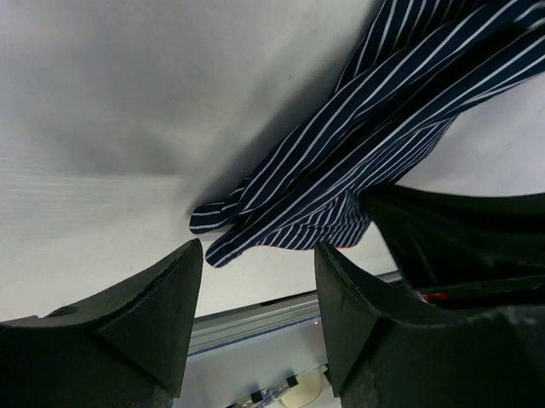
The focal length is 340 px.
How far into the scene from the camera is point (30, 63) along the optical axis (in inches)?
4.00

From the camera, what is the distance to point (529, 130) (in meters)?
0.31

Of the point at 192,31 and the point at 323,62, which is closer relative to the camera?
the point at 192,31

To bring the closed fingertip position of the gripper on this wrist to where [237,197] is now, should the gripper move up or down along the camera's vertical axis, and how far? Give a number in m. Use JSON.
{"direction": "up", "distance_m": 0.023}

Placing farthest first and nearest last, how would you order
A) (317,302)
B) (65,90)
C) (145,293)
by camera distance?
(317,302) > (65,90) > (145,293)

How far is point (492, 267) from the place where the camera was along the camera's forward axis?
0.651 feet

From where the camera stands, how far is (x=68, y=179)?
0.455ft

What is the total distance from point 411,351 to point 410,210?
19.3 centimetres

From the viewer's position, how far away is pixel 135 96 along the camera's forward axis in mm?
124

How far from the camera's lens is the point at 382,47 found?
14.9 centimetres

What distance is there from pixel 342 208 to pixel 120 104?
6.45 inches

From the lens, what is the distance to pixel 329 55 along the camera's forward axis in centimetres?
14.8

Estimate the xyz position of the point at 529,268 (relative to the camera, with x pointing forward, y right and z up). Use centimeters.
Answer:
(18.3, 14.3, -3.3)

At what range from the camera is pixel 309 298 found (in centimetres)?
42.4

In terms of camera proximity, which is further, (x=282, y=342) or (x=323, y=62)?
(x=282, y=342)

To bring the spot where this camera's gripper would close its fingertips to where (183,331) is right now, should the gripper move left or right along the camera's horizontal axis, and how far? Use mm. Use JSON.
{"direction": "left", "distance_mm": 26}

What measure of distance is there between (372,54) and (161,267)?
0.13m

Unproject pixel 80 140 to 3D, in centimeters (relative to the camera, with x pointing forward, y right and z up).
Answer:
(12.8, -7.3, 2.6)

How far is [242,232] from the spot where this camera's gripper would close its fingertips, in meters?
0.05

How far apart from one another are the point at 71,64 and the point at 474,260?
23.0 cm

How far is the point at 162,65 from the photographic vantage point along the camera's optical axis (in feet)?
0.39

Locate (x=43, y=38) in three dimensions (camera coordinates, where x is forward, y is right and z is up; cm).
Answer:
(9.8, -6.8, 5.0)

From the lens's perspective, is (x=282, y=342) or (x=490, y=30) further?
(x=282, y=342)

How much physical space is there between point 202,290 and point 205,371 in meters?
0.26

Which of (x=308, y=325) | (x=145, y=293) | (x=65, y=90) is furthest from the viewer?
(x=308, y=325)

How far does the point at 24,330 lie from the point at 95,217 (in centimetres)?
13.0

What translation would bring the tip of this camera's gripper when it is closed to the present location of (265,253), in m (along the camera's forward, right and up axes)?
(0.122, 0.001, -0.020)
